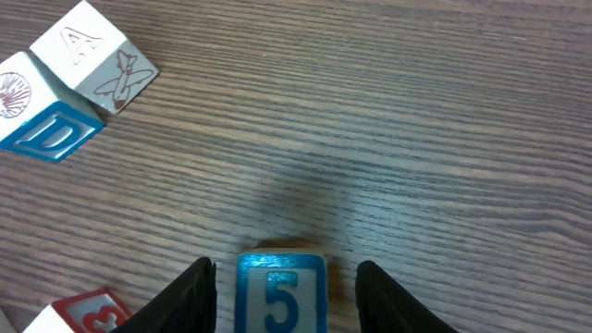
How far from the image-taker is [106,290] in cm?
12.7

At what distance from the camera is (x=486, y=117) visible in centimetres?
13.8

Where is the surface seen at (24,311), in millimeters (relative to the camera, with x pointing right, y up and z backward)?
(-117, -64, -130)

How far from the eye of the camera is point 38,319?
101 mm

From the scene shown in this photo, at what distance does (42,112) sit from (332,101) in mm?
122

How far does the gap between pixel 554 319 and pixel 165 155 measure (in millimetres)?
179

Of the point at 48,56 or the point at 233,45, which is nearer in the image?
the point at 48,56

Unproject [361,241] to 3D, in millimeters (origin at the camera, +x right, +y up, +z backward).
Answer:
(29, -33, -129)

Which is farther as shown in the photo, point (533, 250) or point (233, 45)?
point (233, 45)

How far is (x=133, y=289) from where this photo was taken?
13.0cm

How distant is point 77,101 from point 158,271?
0.275 feet

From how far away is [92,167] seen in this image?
0.470ft

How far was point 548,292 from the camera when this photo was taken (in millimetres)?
121

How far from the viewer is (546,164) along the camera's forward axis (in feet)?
0.432

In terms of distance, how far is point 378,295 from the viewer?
0.244 feet

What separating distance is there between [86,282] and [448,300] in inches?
6.12

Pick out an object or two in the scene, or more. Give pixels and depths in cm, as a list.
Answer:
- red-lettered cube (88, 310): 11.1 cm
